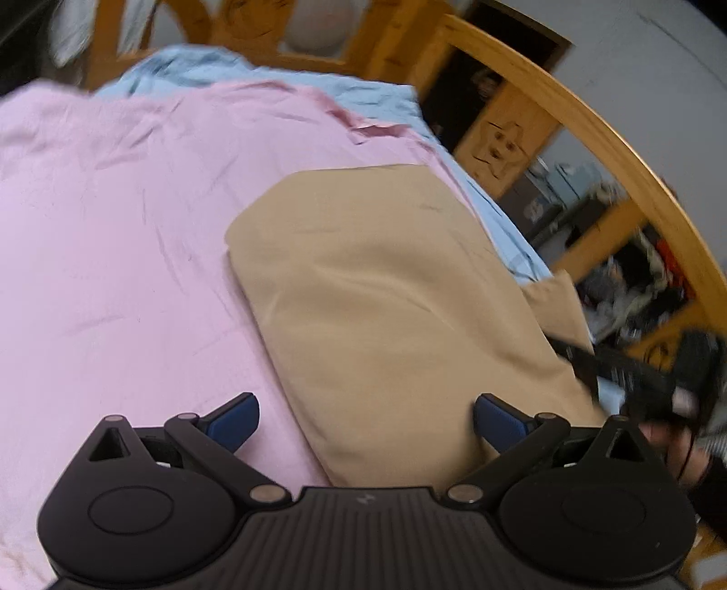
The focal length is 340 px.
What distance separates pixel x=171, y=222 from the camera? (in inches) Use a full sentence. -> The distance between the lens and pixel x=171, y=222 is 8.8 inches.
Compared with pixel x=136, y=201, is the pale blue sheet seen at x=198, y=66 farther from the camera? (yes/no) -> yes
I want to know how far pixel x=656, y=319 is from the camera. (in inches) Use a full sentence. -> Pixel x=656, y=319 has a depth from the camera of 55.1 inches.
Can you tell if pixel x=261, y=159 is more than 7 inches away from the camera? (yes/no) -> yes
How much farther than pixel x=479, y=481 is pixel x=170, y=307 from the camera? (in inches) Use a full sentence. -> From the camera, pixel x=170, y=307 is more distant than pixel x=479, y=481 by 5.0 inches.
